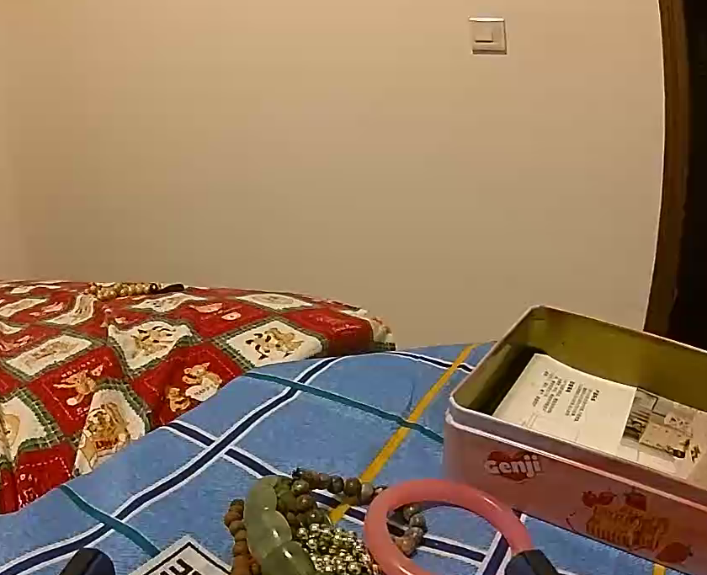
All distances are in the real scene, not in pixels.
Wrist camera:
<question>How far apart, point to point, are pixel [116, 161] and pixel [265, 182]?</question>
<answer>63 centimeters.</answer>
<question>Camera-to-pixel [358, 162] range?</question>
<answer>141 centimeters.</answer>
<question>I need to know which is nearer the camera, pixel [477, 143] or pixel [116, 161].</question>
<answer>Pixel [477, 143].</answer>
